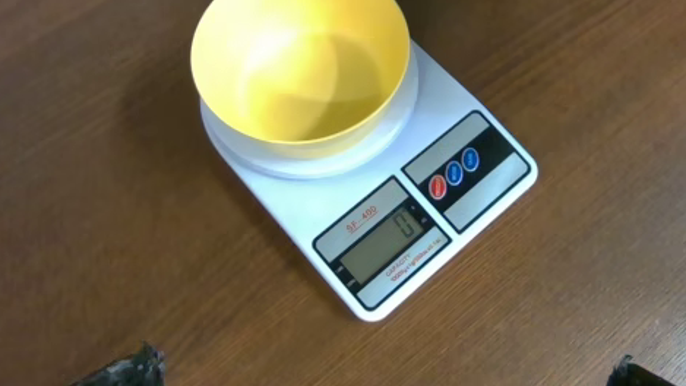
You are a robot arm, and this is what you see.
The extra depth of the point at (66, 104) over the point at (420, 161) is 68 millimetres.
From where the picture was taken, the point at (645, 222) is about 296 millimetres away.
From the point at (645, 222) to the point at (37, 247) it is 403 millimetres.
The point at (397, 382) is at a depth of 275 millimetres.
